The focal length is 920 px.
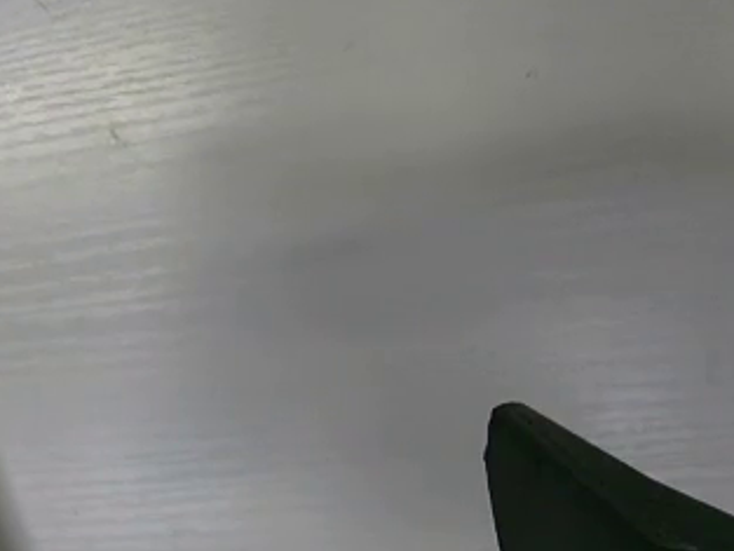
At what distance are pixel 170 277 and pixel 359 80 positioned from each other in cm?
6.7

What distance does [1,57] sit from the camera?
21.5 centimetres

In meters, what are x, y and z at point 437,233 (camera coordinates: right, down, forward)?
(0.016, -0.010, 0.226)

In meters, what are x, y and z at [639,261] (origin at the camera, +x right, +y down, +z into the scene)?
(0.064, -0.003, 0.229)

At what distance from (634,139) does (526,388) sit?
65mm

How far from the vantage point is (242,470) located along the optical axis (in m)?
0.239

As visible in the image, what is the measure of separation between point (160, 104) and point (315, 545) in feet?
0.399

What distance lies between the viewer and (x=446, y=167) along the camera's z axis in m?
0.223

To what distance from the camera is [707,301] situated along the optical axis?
232 mm

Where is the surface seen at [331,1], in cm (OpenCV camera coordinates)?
(-0.9, -6.3, 21.4)

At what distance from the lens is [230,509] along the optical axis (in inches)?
9.51

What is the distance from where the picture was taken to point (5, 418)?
9.24 inches

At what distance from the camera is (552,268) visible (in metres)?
0.229

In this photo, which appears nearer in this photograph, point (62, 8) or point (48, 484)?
point (62, 8)

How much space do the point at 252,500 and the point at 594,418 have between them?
0.090 m

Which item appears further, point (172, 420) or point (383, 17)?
point (172, 420)

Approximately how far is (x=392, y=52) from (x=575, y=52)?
4.1 cm

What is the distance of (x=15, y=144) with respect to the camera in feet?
0.719

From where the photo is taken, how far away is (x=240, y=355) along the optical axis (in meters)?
0.232

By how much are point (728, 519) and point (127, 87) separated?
166mm
